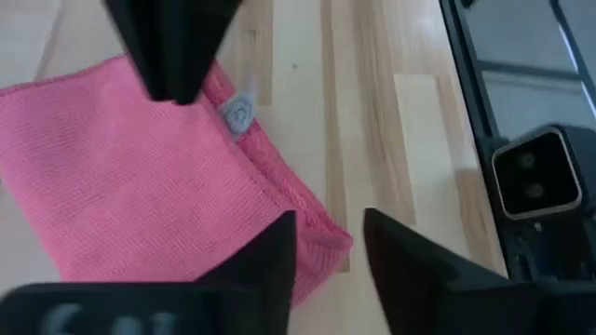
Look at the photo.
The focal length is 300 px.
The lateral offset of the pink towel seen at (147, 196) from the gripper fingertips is 8.3 centimeters to the left.
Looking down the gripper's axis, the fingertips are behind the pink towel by 3.2 centimeters.
